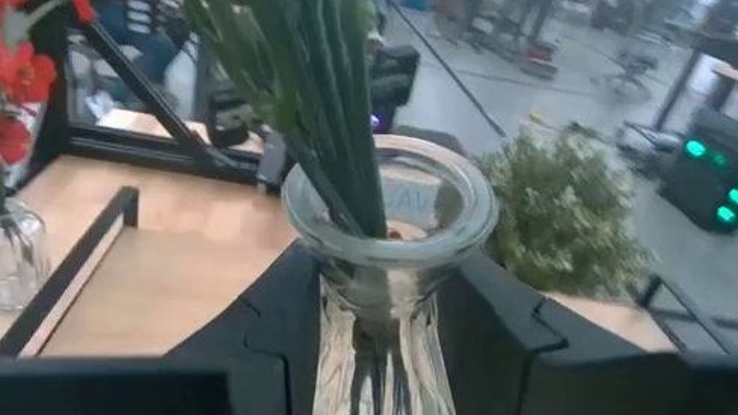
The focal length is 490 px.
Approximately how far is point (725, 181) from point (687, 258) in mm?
573

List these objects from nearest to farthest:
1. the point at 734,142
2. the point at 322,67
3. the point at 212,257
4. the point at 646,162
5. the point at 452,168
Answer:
1. the point at 322,67
2. the point at 452,168
3. the point at 212,257
4. the point at 734,142
5. the point at 646,162

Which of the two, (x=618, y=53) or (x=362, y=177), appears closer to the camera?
(x=362, y=177)

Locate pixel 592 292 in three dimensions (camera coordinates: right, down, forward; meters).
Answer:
(0.201, 0.076, 0.465)

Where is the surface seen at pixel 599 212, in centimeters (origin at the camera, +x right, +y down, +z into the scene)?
(20.8, 0.3, 46.3)

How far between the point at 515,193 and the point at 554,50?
163.84 inches

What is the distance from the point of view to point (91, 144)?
0.670 m

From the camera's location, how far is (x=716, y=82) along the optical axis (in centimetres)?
342.4

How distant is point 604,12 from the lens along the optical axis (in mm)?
3978

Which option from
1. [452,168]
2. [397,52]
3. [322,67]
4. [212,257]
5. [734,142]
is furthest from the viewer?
[734,142]

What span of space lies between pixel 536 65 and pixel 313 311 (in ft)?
14.838

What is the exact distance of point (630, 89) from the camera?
400.1 centimetres

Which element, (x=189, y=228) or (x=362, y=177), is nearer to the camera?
(x=362, y=177)

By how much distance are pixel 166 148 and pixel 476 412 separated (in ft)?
2.314

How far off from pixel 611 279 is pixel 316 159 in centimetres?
45.8

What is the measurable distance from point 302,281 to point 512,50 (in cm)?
458.5

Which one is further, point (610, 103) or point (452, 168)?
point (610, 103)

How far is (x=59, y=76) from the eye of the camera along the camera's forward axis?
0.612 metres

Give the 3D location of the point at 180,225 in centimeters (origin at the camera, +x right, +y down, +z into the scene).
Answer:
(-23.9, 2.3, 59.6)

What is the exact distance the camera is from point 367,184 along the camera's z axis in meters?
0.080

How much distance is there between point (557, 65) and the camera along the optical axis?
4173mm

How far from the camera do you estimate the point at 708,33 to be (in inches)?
144.76

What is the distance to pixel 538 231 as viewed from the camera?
0.470 metres
